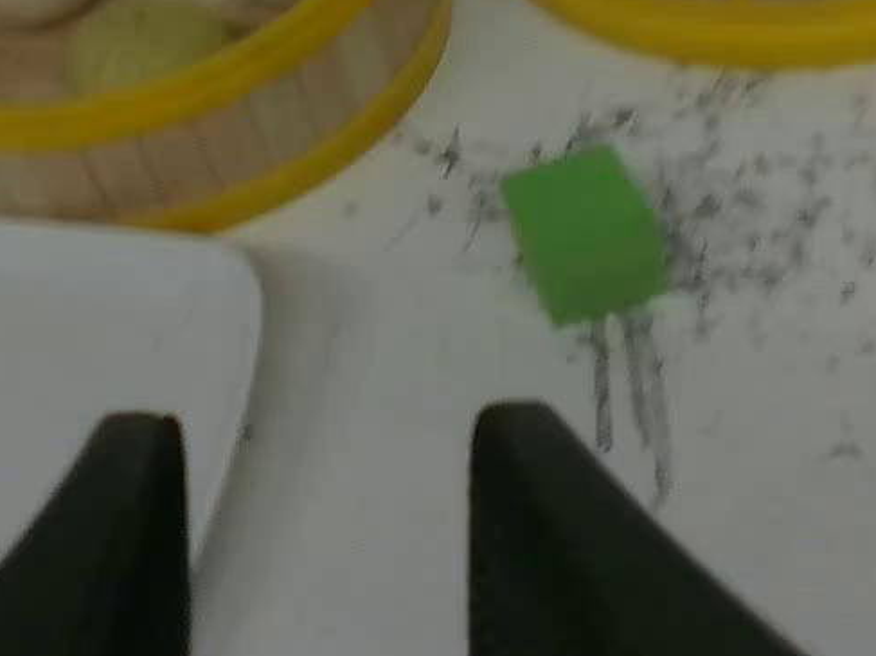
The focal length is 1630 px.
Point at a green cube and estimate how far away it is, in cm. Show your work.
Pixel: (585, 225)
Edges: (562, 159), (613, 312)
Span in the image = √((613 − 562)² + (312 − 159)²) = 161 px
True span ≈ 4.6 cm
Depth = focal length × true span / span in the image = 1630 × 4.6 / 161 = 46.6 cm
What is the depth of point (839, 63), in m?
0.511
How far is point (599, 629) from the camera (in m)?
0.084
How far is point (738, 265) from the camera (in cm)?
46.5
